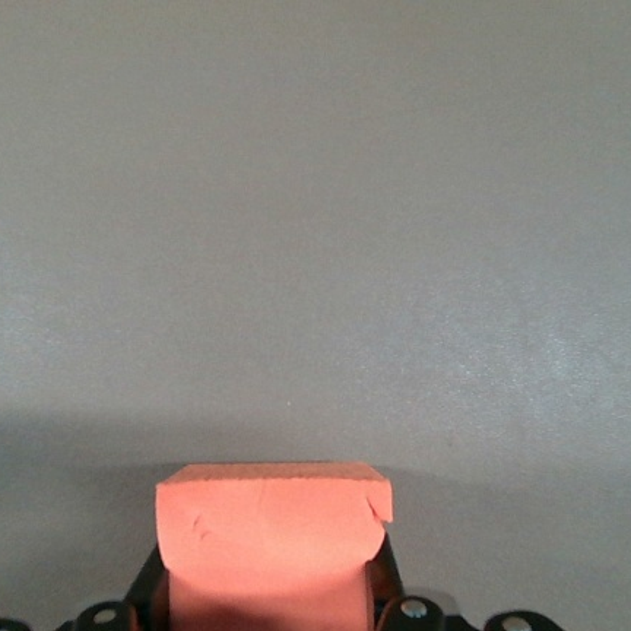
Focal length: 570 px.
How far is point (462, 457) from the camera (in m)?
0.216
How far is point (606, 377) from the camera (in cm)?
22.0
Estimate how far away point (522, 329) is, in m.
0.220
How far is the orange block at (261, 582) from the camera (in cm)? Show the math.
True span ≈ 4.8 cm
Endpoints: (170, 582), (367, 582)
Apparent span = 367 - 170 = 197 px
Depth = focal length · true span / apparent span = 570 · 4.8 / 197 = 13.9 cm
